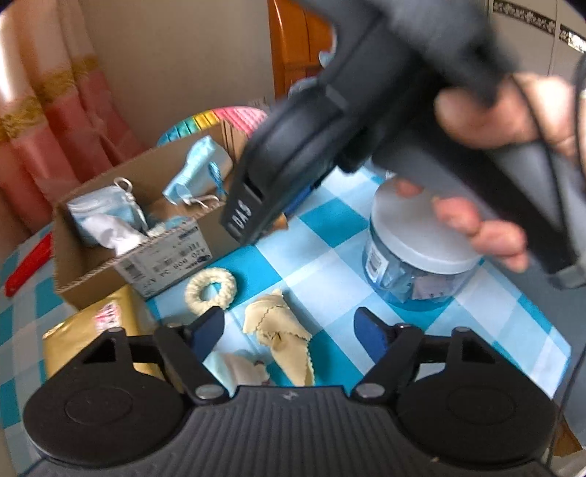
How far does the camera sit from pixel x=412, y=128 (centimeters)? I'd say 8.8 centimeters.
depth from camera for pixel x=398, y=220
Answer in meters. I'd estimate 0.181 meters.
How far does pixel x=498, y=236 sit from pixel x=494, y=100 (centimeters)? Approximately 6.3 centimeters.
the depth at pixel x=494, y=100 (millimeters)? 42 millimeters.
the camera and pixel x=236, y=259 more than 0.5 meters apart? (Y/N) N
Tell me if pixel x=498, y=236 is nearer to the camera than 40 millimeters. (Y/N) N
